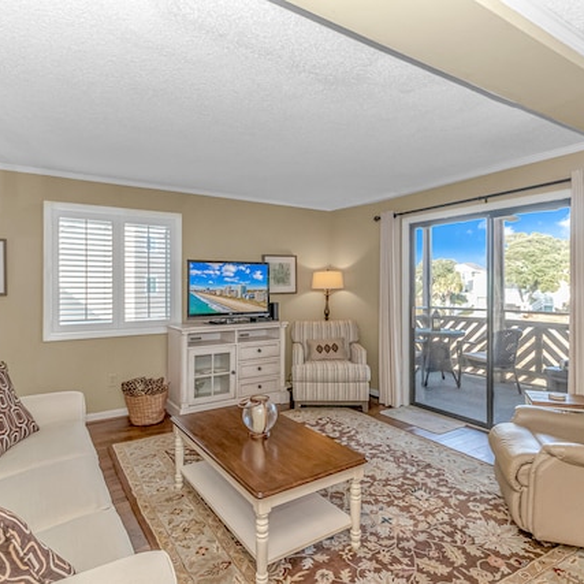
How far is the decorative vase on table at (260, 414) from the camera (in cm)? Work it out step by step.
Edge pixels: (258, 395), (258, 438)
Real size ≈ 26.0 cm
Apparent size = 438 - 395 = 43 px
Focal length ≈ 400 px
Depth = focal length * real size / apparent size = 400 * 26.0 / 43 = 241.9 cm
